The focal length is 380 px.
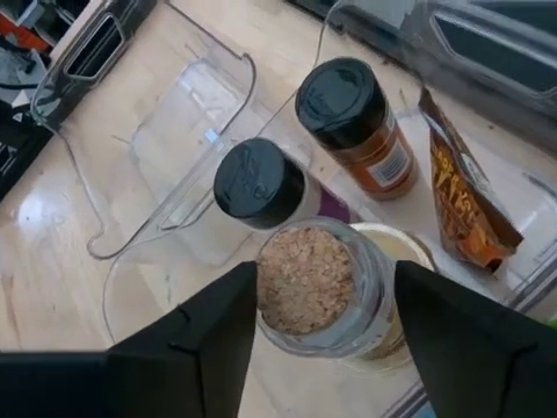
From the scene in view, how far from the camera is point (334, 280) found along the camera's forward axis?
93 millimetres

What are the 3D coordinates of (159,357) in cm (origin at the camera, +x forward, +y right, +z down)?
(5.3, -1.7, 2.1)

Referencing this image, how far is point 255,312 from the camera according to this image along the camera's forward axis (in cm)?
9.7

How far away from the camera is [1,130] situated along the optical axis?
0.53 meters

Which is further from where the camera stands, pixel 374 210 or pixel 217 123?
pixel 217 123

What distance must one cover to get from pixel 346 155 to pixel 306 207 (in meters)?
0.04

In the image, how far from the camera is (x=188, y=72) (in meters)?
0.44

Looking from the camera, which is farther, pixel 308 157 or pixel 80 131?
pixel 80 131

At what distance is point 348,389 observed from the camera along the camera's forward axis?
245 millimetres

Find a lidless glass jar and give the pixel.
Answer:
(317, 292)

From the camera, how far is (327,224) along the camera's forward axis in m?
0.10

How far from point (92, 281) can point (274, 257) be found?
0.38m

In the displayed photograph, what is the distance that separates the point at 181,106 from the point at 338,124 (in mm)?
290

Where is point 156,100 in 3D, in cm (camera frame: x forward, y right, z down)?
(45.6, -14.7, -13.1)

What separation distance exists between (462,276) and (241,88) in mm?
273

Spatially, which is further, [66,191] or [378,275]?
[66,191]

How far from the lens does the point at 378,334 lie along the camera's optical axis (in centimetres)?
10.6

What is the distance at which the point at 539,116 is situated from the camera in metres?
0.22
